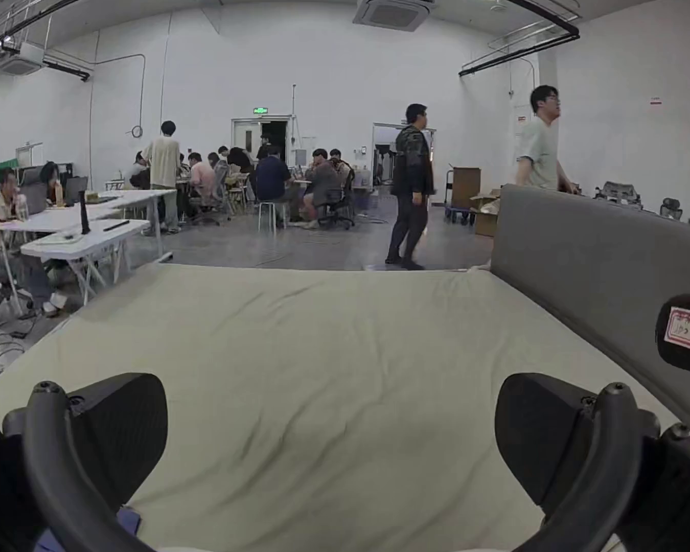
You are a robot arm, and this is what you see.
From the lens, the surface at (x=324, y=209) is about 463.6 centimetres away.
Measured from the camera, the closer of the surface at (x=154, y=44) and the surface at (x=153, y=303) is the surface at (x=153, y=303).
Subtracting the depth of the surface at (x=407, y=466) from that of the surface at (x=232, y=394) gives 15.4 centimetres.
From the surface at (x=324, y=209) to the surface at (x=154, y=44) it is 680.1 centimetres.
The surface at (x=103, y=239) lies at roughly 95.2 centimetres from the camera.
